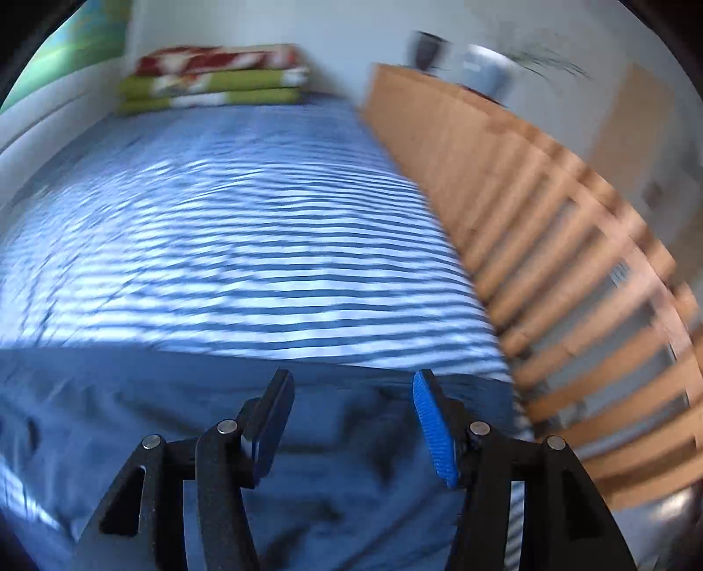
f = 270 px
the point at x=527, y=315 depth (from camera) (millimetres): 335
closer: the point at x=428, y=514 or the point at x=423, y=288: point at x=428, y=514
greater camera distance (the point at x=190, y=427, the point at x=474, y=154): point at x=474, y=154
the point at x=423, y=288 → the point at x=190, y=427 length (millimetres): 331
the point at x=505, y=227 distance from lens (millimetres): 371
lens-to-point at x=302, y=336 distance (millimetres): 294
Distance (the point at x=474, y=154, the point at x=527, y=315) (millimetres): 308
